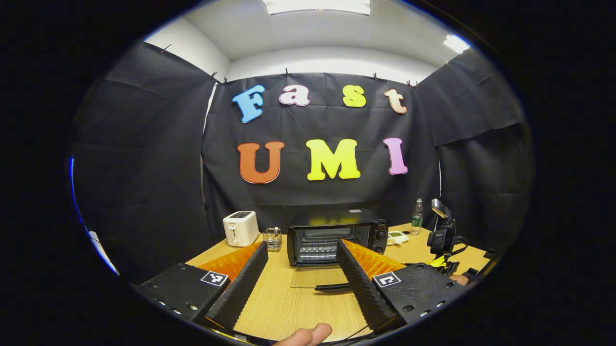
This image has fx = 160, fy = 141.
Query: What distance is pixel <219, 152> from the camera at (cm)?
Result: 85.5
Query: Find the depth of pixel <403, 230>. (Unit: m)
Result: 0.644
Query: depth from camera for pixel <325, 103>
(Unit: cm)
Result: 92.7
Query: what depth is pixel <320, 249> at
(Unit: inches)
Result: 19.4
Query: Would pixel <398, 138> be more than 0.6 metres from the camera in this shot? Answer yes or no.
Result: yes
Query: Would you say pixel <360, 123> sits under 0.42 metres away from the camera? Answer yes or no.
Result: no
